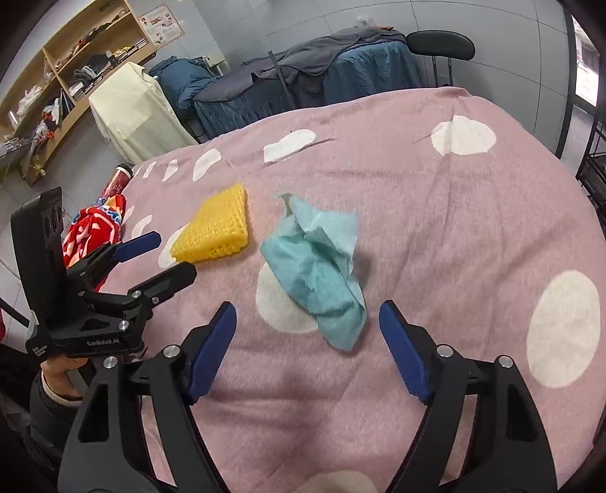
Question: So how far away from us is the bottle near (121, 178) in this picture? Use centimetres. No need to be exact. Leave out the unit.
Answer: 66

Question: I'd like to know which is nearer the camera: point (347, 377) or point (215, 325).
Answer: point (215, 325)

Question: whether point (252, 338) is farther from the viewer than point (470, 80)
(Y/N)
Answer: N

Question: Please verify whether the lens is less than 6 cm from the tissue near (318, 266). (Y/N)
Answer: N

Question: From the viewpoint of this shot, is point (407, 416) under 20 cm away? (Y/N)
Answer: Y

Question: Next, the distance between the bottle near (121, 178) and the tissue near (318, 266). Use centimetres. No need to be exact. Leave out the unit.
Answer: 92

